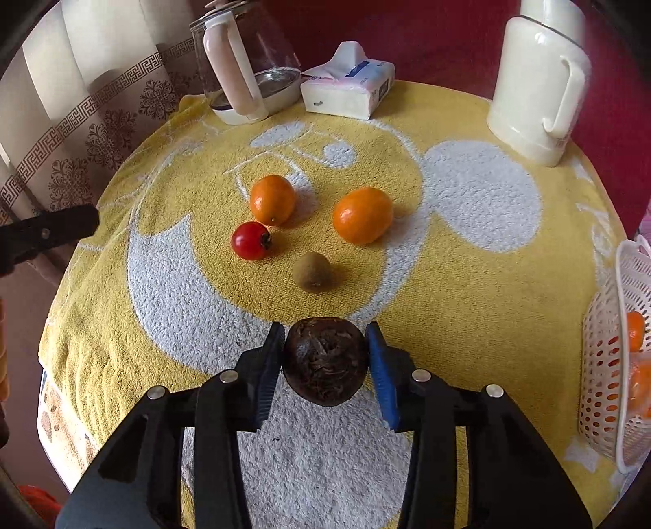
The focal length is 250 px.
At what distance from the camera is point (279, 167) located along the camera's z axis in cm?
23.2

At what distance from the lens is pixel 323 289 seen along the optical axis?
16.2 centimetres

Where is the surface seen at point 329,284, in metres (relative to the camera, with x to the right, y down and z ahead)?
(0.005, 0.012, 0.169)

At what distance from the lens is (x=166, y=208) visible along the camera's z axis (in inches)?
9.49

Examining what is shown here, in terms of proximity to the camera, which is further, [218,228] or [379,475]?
[218,228]

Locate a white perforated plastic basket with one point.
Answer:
(606, 366)

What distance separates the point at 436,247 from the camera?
0.171m

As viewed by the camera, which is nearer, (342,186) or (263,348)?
(263,348)

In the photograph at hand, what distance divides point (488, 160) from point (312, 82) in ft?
0.741

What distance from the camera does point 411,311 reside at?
15.2 cm

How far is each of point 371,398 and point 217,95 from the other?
17.91 inches

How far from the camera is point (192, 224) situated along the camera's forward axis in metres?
0.220

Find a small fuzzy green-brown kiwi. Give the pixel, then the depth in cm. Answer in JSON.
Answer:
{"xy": [312, 271], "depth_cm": 15.1}

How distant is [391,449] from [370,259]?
0.418ft

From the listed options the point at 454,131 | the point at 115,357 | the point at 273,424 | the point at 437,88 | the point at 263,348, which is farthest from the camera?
the point at 437,88

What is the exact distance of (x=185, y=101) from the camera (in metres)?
0.336

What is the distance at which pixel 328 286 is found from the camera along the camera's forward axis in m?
0.168

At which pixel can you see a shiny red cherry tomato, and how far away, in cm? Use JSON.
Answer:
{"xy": [250, 240], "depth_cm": 17.2}

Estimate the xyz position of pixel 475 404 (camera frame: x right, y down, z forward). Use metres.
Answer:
(0.050, 0.045, 0.061)

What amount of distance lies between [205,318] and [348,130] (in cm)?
24.1
